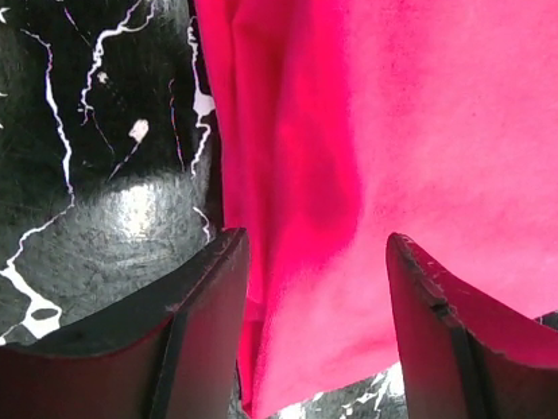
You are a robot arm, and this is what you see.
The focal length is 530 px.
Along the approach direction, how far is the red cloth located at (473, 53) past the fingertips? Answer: roughly 0.052 m
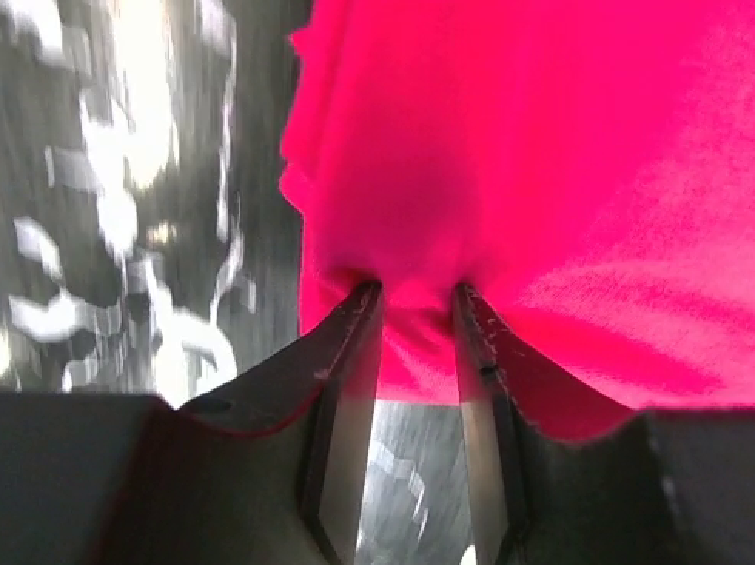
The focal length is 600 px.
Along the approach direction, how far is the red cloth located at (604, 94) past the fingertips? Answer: roughly 0.019 m
